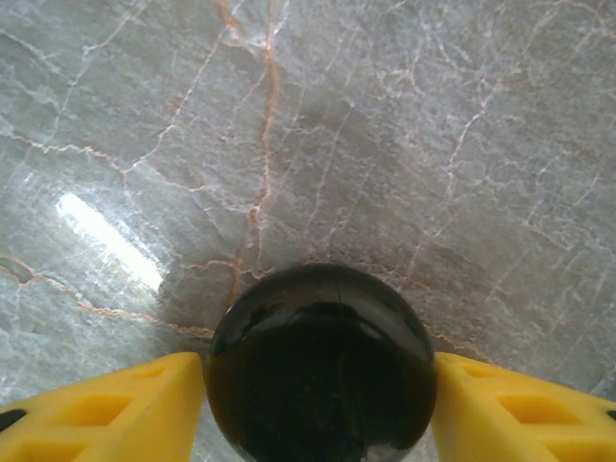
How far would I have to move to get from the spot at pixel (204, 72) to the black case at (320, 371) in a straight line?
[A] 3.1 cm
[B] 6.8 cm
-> B
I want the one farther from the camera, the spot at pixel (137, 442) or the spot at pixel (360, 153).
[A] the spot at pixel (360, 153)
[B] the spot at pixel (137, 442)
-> A
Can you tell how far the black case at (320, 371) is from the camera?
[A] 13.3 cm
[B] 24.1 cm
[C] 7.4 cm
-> C
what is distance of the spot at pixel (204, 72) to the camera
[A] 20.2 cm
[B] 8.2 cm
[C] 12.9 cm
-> B
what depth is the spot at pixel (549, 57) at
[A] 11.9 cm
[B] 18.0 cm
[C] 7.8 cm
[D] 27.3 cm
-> C
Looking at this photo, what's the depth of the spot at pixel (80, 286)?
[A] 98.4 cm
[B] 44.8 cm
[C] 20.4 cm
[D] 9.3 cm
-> D
